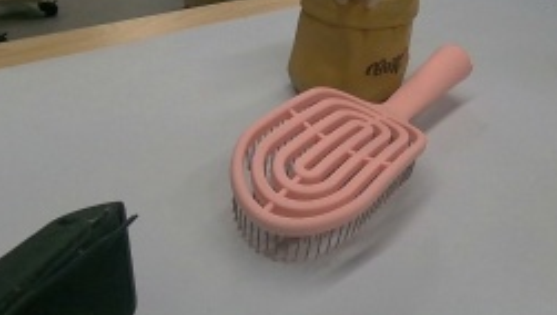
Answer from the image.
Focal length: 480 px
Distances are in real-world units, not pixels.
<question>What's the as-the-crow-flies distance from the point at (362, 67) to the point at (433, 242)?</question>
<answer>approx. 5.0 inches</answer>
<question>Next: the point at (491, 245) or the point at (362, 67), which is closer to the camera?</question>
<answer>the point at (491, 245)</answer>
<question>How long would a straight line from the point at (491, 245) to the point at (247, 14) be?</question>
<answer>approx. 15.1 inches</answer>
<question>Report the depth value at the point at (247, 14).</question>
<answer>approx. 20.9 inches</answer>
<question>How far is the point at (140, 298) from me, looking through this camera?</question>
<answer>approx. 7.9 inches</answer>
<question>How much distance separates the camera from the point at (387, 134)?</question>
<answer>approx. 10.1 inches</answer>
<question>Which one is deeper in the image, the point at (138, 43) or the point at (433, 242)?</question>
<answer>the point at (138, 43)</answer>
